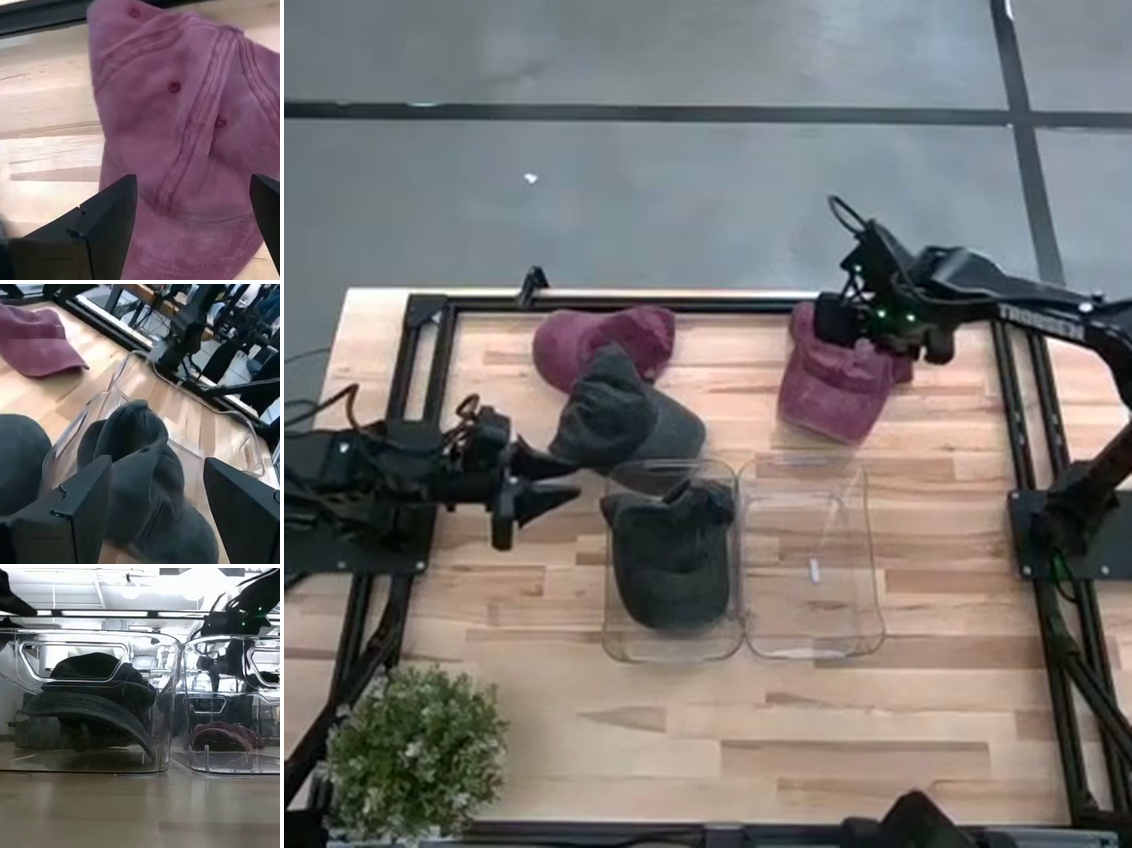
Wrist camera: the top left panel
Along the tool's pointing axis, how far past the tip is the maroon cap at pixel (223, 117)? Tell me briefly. The maroon cap at pixel (223, 117): 53 millimeters.
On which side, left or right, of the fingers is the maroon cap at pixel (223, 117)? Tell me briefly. Should be right.
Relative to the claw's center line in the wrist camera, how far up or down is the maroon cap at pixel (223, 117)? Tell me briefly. You need 15 millimeters up.
